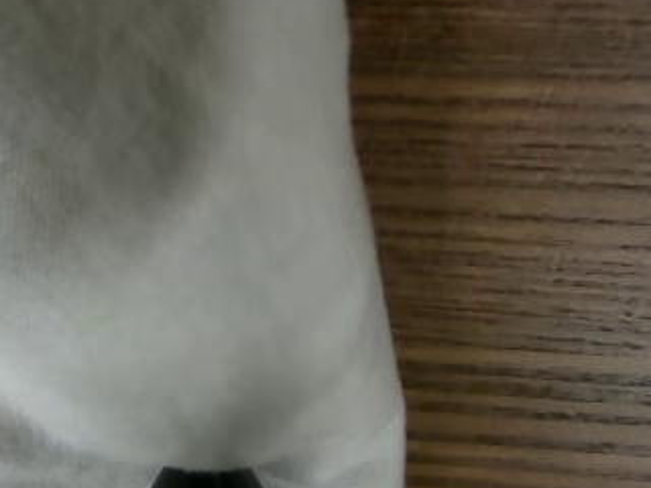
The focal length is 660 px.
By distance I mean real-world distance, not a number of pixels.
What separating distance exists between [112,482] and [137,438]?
0.012 m

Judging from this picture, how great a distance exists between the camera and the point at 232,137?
7.5 centimetres

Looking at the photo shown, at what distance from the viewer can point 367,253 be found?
8.5 centimetres

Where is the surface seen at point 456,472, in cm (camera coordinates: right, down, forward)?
(1.8, 3.3, 10.1)

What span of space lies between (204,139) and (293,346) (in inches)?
1.15

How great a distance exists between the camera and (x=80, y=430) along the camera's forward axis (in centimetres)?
9.1

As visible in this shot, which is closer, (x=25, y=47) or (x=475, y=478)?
(x=25, y=47)

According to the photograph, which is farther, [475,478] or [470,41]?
[475,478]

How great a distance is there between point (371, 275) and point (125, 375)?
35mm

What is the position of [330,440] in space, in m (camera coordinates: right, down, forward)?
(0.000, 0.027, 0.093)

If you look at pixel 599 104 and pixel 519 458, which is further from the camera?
pixel 519 458

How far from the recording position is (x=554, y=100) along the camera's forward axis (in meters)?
0.078

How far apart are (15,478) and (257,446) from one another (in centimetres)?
3.9

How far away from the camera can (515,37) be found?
75 mm

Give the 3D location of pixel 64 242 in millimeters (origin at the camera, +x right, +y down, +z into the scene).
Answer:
(-32, 0, 78)

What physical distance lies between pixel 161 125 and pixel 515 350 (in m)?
0.054

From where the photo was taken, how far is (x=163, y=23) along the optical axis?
0.069 m

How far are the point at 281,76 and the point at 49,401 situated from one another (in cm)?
5.5

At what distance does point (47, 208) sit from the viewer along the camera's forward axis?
0.250 ft

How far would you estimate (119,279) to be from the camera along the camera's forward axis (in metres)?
0.080

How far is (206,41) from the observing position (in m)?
0.070
